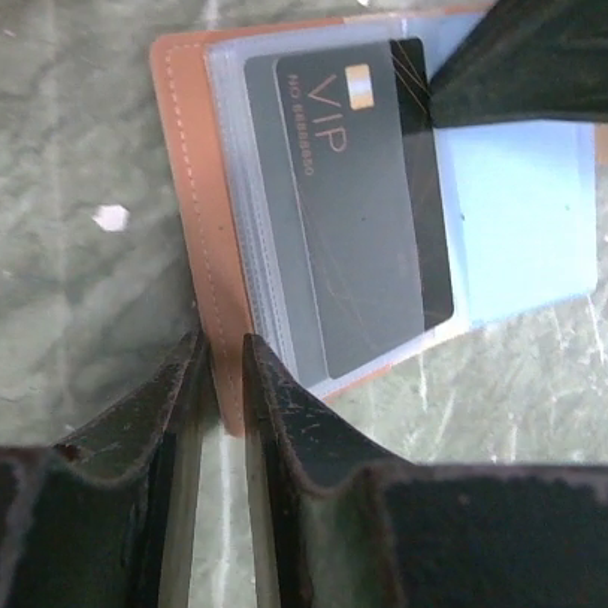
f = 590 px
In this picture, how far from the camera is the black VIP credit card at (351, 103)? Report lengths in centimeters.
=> About 16 cm.
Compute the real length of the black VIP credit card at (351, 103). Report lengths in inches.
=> About 3 in.
